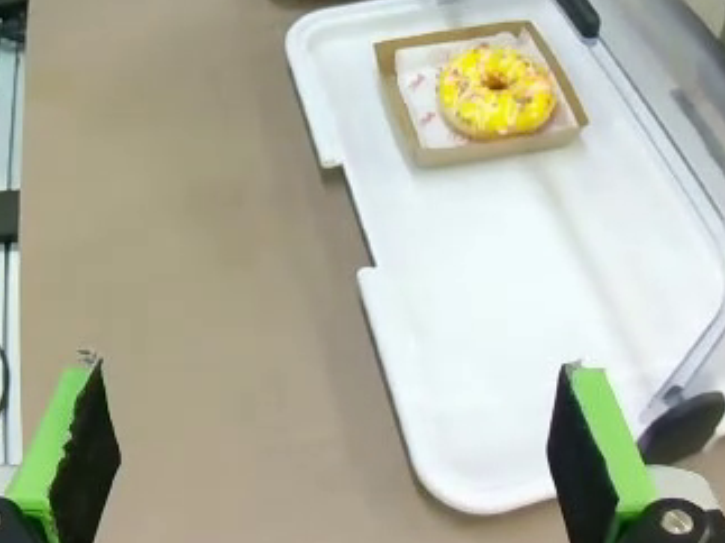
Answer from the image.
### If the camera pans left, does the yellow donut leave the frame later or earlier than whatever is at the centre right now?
earlier

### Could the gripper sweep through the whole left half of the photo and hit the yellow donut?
no

